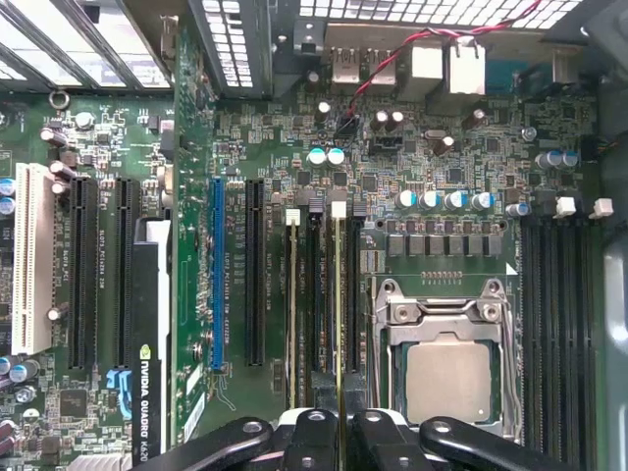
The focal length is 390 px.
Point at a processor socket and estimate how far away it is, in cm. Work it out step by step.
Pixel: (451, 377)
Edges: (405, 378), (491, 378)
Size in the image = 491 - 405 = 86 px
Real size ~ 4.4 cm
Distance from the camera = focal length * real size / size in the image = 390 * 4.4 / 86 = 20.0 cm
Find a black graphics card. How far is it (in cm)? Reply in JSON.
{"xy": [148, 335], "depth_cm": 12.2}
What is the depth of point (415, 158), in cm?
20.2
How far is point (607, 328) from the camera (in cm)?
20.7
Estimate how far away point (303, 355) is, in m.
0.192
